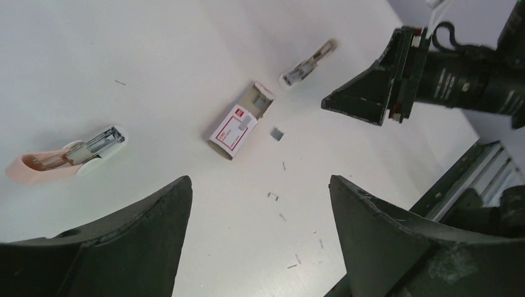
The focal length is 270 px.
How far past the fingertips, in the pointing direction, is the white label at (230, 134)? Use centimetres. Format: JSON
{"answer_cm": 14.7}

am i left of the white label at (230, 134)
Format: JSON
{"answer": false}

